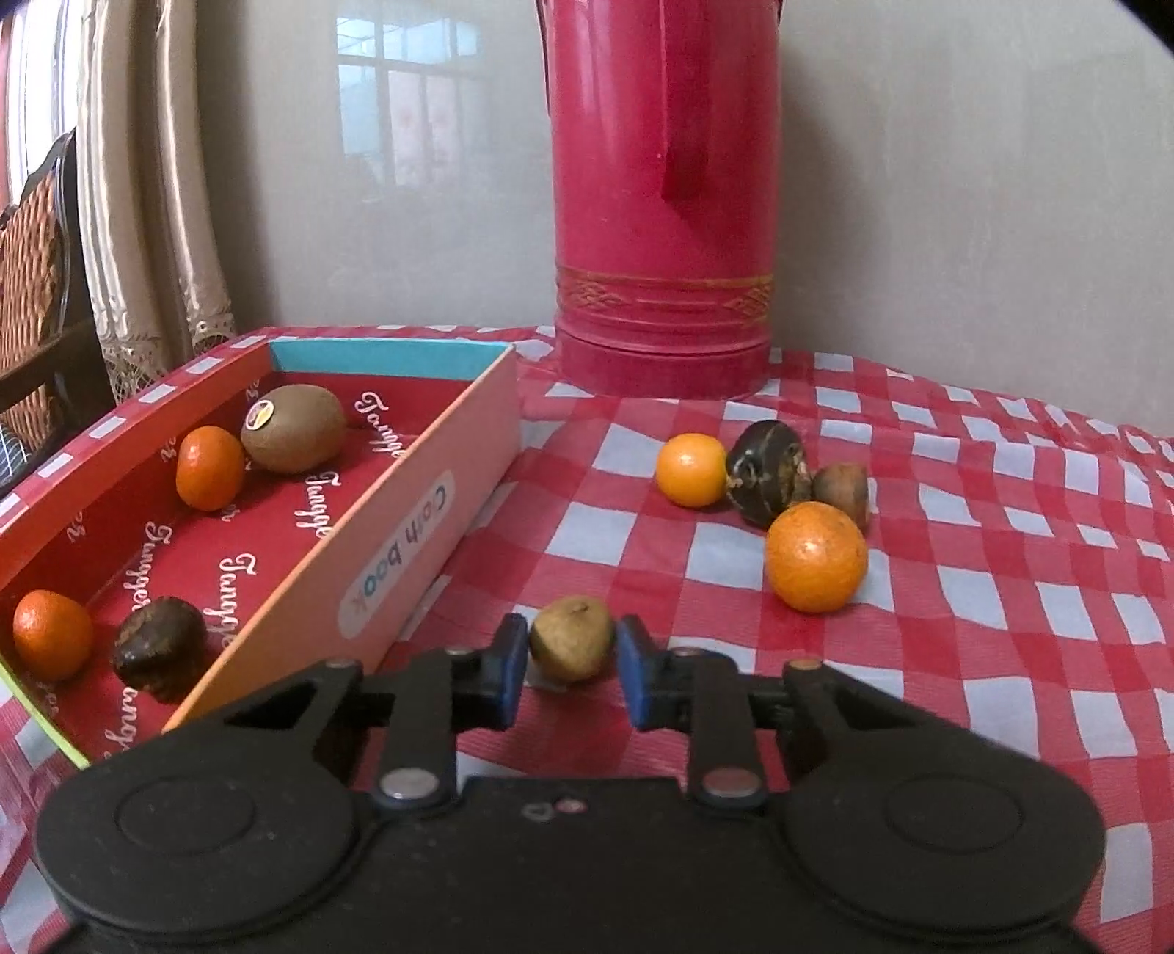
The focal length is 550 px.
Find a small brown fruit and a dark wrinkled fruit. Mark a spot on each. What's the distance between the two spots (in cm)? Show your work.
Small brown fruit: at (572, 634), depth ~ 15.2 cm
Dark wrinkled fruit: at (161, 650), depth ~ 13.6 cm
Offset across the image ~ 13.5 cm
Depth offset = 15.2 - 13.6 = 1.6 cm
Straight-line distance = sqrt(offset across the image**2 + depth offset**2) = sqrt(13.5**2 + 1.6**2) = 13.6 cm
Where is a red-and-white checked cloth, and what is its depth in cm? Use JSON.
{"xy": [1012, 601], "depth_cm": 17.5}
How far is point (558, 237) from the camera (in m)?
0.319
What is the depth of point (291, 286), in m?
0.557
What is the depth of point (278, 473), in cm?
26.7
